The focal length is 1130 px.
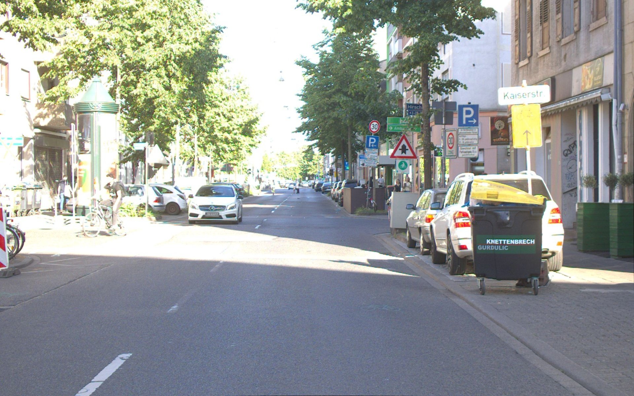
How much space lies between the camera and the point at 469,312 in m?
14.0

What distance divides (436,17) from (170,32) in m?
19.4

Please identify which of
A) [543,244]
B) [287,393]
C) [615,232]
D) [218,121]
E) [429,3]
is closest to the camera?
[287,393]

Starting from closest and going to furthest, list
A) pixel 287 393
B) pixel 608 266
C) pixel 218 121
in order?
1. pixel 287 393
2. pixel 608 266
3. pixel 218 121

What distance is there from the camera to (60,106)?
52.9 metres

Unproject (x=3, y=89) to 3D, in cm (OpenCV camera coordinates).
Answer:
(-1185, -396, 4311)

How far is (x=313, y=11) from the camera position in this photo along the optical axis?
2933 cm

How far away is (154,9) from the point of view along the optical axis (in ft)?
146

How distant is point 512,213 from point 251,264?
7.00m

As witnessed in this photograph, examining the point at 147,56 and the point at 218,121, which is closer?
the point at 147,56

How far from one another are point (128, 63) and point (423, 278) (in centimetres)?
2814

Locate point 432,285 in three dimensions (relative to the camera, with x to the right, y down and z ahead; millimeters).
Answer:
(1831, 1419, 17589)

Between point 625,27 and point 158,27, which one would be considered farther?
point 158,27

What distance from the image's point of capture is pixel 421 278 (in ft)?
62.5

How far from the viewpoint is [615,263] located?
20428 millimetres

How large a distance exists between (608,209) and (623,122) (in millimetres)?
2005

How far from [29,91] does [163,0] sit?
7.84 m

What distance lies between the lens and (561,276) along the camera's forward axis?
18.0 meters

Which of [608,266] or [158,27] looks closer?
[608,266]

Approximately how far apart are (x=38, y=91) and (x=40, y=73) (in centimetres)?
86

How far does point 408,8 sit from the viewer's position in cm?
2880

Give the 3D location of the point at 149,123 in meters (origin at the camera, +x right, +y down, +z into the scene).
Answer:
(-8.01, -3.41, 54.80)

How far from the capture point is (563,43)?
3034 centimetres
